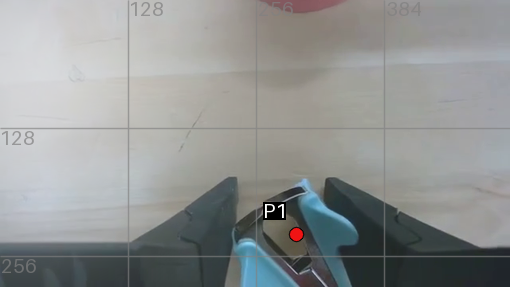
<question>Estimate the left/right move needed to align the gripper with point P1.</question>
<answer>5 mm to the right</answer>
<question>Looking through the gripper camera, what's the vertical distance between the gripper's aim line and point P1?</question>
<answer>9 mm down</answer>
